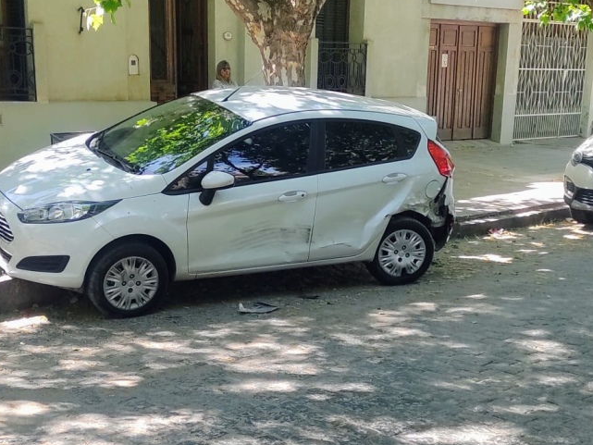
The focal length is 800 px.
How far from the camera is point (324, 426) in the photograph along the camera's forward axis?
440cm

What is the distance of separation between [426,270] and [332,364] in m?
2.64

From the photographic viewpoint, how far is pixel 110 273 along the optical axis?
606cm

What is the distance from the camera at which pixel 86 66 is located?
38.4 feet

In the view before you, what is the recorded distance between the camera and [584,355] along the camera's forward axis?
5.71 m

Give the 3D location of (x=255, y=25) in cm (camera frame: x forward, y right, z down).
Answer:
(917, -47, -226)

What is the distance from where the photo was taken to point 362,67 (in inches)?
614

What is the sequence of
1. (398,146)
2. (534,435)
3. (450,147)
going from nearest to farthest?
(534,435) < (398,146) < (450,147)

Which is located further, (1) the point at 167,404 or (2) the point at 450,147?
(2) the point at 450,147

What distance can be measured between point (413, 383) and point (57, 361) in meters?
2.36

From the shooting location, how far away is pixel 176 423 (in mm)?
4338

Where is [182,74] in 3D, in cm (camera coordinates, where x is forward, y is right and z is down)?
(1411, -203, -264)

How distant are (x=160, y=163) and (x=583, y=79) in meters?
16.2

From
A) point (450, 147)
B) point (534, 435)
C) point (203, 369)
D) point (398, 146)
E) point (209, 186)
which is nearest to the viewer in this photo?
point (534, 435)

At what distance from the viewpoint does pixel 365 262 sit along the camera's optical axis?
24.4ft

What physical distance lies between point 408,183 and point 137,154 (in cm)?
247

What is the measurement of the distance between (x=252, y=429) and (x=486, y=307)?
318cm

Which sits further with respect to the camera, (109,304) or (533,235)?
(533,235)

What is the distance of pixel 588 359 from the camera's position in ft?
18.5

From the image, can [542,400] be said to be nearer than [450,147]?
Yes

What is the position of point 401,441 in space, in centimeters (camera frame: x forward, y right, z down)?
(426, 55, 115)

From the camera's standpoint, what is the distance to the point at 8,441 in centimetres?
402

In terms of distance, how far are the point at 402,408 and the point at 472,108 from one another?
1435cm
